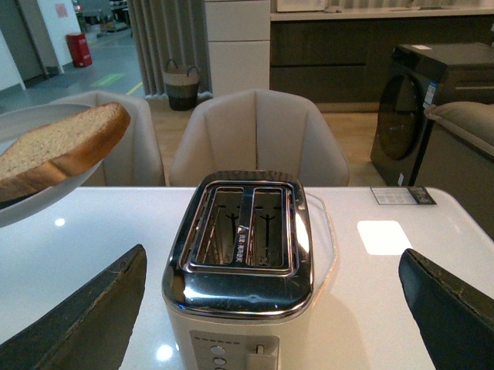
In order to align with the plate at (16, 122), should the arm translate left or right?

Left.

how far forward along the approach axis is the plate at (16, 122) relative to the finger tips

27.7 centimetres.

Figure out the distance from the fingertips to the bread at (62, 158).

20.1 centimetres.

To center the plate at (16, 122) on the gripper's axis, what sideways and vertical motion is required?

Left: 28.4 centimetres, down: 4.5 centimetres.

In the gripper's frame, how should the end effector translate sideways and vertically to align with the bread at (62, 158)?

Left: 14.7 centimetres, down: 2.6 centimetres.

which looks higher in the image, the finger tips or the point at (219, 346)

The finger tips.

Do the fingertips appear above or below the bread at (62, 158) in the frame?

Below.

